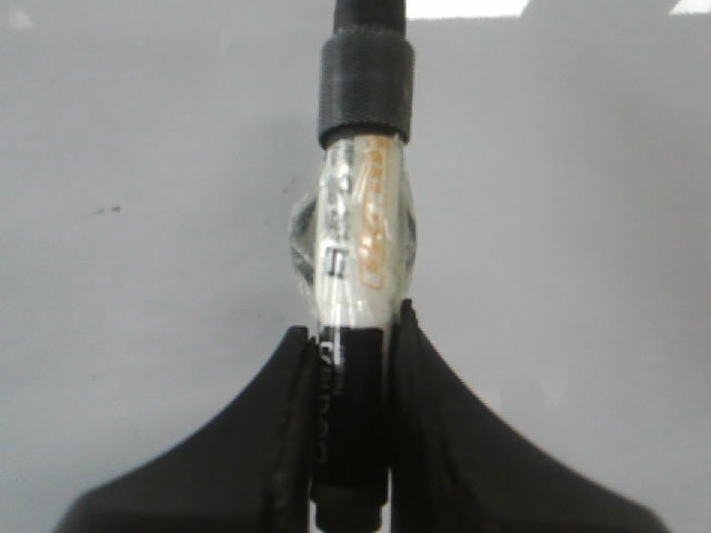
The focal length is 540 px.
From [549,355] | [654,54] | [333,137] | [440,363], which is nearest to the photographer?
[440,363]

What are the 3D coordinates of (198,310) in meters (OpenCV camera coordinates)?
(-0.057, 0.025, 0.198)

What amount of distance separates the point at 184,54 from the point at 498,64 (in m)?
0.101

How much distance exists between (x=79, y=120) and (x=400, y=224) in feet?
0.379

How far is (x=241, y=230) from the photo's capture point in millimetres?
190

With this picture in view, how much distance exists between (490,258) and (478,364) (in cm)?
4.5

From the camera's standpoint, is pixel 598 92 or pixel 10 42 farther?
pixel 598 92

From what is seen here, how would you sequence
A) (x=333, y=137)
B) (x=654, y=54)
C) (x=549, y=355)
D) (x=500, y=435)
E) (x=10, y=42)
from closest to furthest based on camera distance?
(x=500, y=435)
(x=333, y=137)
(x=10, y=42)
(x=654, y=54)
(x=549, y=355)

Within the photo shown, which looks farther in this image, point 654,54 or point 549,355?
point 549,355

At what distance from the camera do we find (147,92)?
17.3 centimetres

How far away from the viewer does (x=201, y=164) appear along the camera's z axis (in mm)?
182

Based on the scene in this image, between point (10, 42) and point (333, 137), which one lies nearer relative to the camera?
point (333, 137)

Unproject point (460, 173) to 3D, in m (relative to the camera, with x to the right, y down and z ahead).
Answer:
(0.037, -0.024, 0.193)

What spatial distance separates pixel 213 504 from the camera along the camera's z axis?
0.055 meters

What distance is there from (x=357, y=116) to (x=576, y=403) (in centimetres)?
17.2

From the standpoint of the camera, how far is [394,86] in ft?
0.402

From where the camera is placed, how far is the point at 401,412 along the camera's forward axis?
4.00 inches

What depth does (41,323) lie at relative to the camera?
19.3 centimetres

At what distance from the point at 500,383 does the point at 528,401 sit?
1.5 centimetres

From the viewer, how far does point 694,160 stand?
201 mm

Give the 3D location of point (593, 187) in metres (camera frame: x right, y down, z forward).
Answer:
(0.087, -0.020, 0.200)

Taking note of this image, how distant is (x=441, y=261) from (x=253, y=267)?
6.9 centimetres

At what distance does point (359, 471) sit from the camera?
0.351 feet
